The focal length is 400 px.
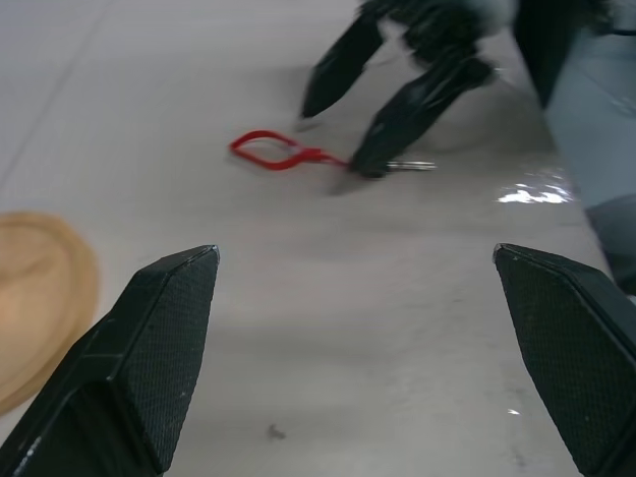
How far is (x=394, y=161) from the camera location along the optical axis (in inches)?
10.07

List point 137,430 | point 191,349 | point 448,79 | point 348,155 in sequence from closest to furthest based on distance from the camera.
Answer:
point 137,430 → point 191,349 → point 448,79 → point 348,155

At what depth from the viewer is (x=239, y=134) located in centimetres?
28.2

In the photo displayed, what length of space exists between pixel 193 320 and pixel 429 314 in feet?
0.458

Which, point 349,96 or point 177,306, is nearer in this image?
point 177,306

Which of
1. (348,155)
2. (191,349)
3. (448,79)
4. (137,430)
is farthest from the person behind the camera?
(348,155)

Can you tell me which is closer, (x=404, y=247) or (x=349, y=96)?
(x=404, y=247)

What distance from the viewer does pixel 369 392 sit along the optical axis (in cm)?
17.9

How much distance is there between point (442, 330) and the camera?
191mm

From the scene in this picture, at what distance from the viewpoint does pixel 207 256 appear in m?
0.095

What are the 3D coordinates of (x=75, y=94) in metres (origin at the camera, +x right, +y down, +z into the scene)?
(-0.200, -0.120, 0.330)

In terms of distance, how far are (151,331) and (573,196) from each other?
251 millimetres

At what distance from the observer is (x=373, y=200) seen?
0.240m

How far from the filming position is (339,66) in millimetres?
258

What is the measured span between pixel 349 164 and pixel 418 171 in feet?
0.143

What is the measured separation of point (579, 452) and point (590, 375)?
0.015 metres

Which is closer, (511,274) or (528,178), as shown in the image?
(511,274)

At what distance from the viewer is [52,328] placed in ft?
0.696

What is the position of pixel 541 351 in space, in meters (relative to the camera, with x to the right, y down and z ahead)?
(0.046, 0.023, 0.081)

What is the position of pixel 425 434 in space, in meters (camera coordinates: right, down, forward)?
(0.045, 0.082, 0.166)

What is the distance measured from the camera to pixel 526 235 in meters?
0.223

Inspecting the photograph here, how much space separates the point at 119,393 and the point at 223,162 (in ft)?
0.741

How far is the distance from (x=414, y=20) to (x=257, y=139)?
0.123 meters
